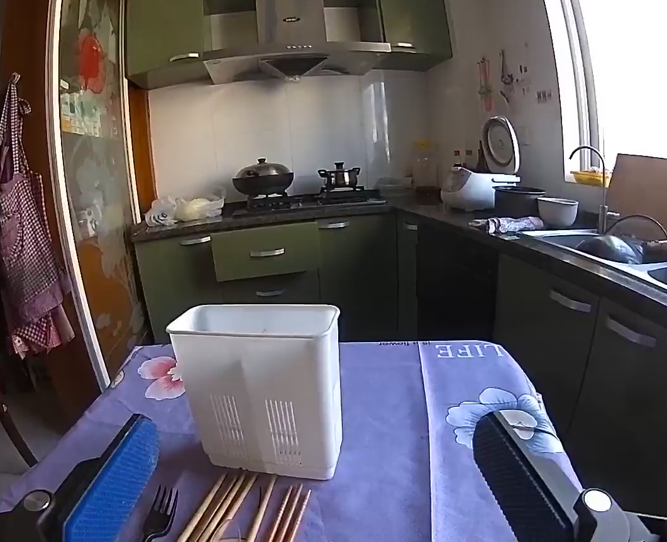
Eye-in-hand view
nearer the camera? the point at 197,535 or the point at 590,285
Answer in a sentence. The point at 197,535 is nearer the lens.
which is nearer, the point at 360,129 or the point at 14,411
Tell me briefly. Closer: the point at 14,411
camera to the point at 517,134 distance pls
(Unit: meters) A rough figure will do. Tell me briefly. Depth: 1.6m.
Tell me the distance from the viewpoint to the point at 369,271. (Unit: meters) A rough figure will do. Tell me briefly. Looks like 1.9m.
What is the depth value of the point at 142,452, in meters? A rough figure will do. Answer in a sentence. It's roughly 0.1m from the lens.
